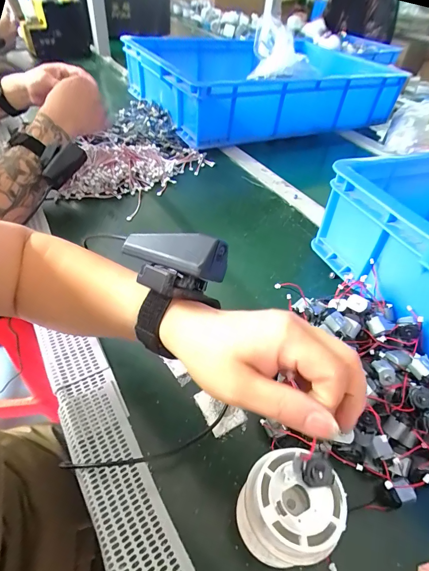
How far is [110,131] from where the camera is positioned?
0.717 meters

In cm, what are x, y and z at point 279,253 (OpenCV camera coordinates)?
(9.8, -4.9, 49.2)

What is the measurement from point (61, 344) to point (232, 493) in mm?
249

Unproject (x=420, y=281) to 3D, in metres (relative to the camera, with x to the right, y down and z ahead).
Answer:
(0.204, -0.004, 0.321)

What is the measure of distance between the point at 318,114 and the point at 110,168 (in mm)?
480

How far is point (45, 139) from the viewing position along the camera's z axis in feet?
1.597

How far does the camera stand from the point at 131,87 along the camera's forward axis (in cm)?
87.3

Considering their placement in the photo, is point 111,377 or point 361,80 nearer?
point 111,377

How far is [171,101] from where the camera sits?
2.320 ft

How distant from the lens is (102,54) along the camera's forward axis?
1098 mm

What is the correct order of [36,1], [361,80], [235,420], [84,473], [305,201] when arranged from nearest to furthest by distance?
[84,473] < [235,420] < [305,201] < [361,80] < [36,1]

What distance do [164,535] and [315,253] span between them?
354mm

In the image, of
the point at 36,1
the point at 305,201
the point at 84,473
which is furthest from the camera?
the point at 36,1

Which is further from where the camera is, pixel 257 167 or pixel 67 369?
pixel 257 167

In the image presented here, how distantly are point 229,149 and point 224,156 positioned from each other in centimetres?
2.4

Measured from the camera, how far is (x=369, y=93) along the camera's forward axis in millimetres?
776

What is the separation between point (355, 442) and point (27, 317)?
31.1 cm

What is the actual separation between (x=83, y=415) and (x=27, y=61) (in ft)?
4.389

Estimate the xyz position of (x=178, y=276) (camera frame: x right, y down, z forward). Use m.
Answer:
(-0.023, -0.006, 0.212)

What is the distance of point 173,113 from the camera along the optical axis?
0.719 metres

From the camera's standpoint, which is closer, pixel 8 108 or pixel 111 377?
pixel 111 377

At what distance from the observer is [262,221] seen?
53.9 centimetres

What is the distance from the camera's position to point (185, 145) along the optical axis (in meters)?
0.675
